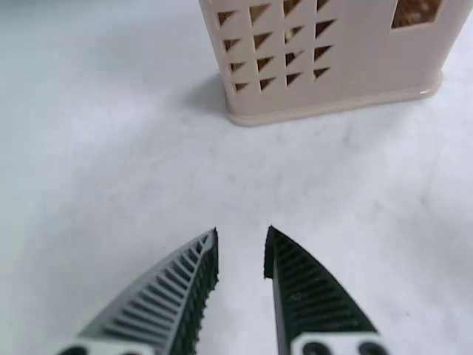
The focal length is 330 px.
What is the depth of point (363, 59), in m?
0.184
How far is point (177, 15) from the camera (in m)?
0.293
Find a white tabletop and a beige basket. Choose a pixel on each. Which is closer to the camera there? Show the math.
White tabletop: pixel (97, 148), depth ≈ 23.6 cm
Beige basket: pixel (355, 66), depth ≈ 18.7 cm
Depths: 18.7 < 23.6
Closer to the camera: beige basket
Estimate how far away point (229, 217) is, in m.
0.191
